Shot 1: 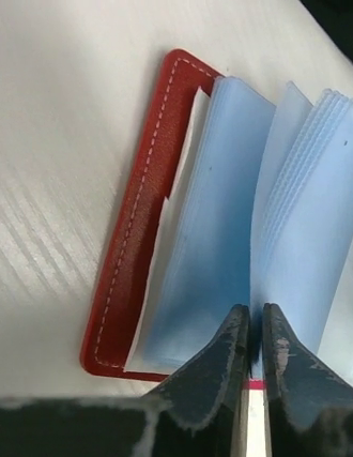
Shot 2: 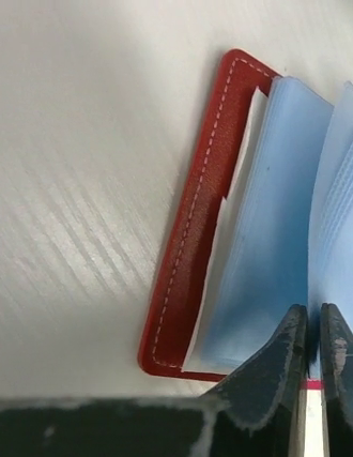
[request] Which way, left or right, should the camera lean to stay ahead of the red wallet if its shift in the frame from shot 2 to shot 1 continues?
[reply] left
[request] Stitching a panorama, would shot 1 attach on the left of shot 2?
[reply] no
